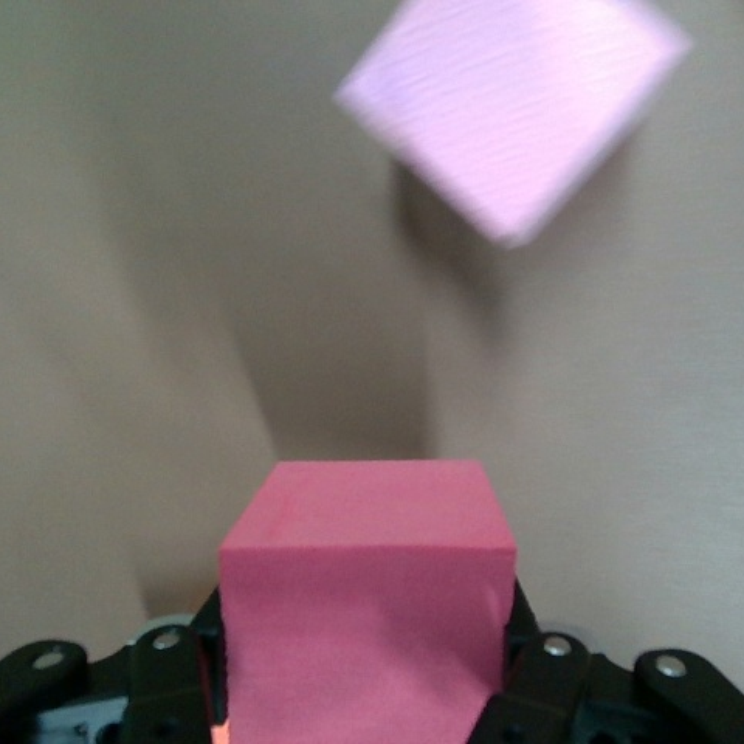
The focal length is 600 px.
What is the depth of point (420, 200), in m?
0.218
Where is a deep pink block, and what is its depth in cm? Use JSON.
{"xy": [368, 572], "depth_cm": 11.6}
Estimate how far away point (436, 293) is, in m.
0.223
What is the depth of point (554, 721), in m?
0.086
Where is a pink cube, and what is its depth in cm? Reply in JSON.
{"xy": [502, 99], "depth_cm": 14.8}
